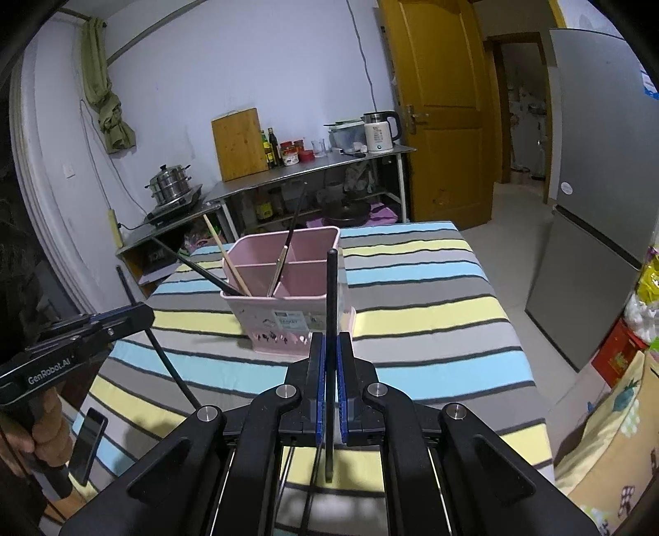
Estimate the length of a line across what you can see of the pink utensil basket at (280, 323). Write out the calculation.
Actual span ≈ 16.7 cm
Edge pixels: (274, 232), (297, 354)
Apparent span = √((297 − 274)² + (354 − 232)²) = 124 px
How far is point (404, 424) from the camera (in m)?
0.062
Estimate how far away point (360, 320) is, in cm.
36.0
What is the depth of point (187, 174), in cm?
143.2
